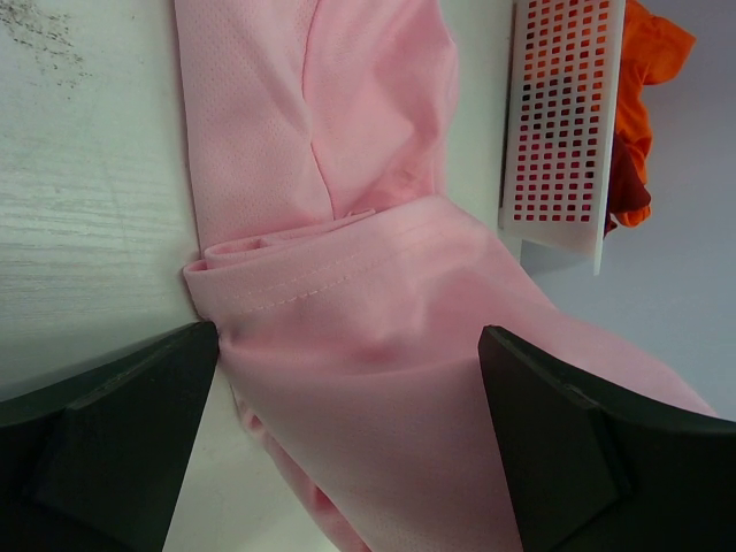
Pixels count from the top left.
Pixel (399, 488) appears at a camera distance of 0.13 meters.
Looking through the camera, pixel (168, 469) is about 0.11 meters away.
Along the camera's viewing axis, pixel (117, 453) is 0.09 meters out.
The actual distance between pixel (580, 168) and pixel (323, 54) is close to 0.34 meters.
